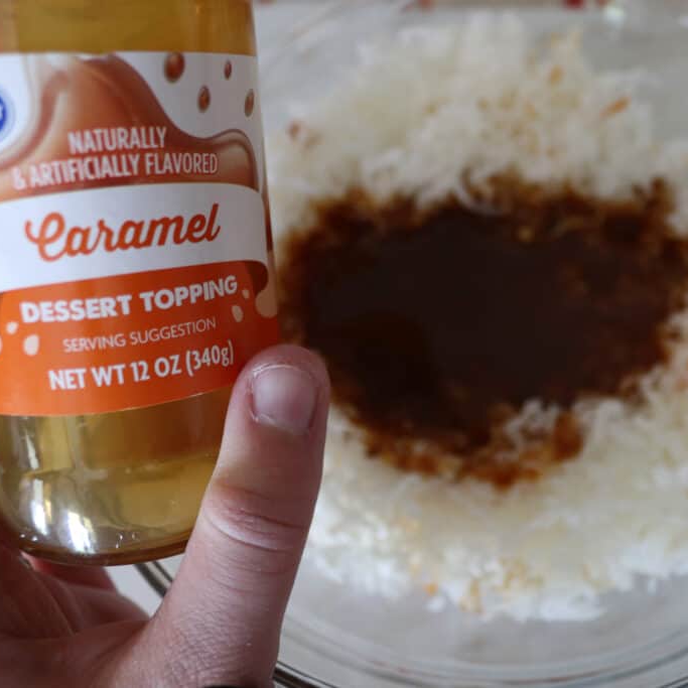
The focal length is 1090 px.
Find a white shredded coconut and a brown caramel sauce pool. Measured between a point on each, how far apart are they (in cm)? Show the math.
White shredded coconut: pixel (628, 447), depth ≈ 30.8 cm
Brown caramel sauce pool: pixel (489, 315), depth ≈ 31.4 cm
Offset across the image ≈ 5.4 cm
Depth offset = 31.4 - 30.8 = 0.6 cm
Distance = √(offset across the image² + depth offset²) = √(5.4² + 0.6²) = 5.4 cm
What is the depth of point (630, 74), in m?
0.332
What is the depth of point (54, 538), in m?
0.209
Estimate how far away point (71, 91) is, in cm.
19.3
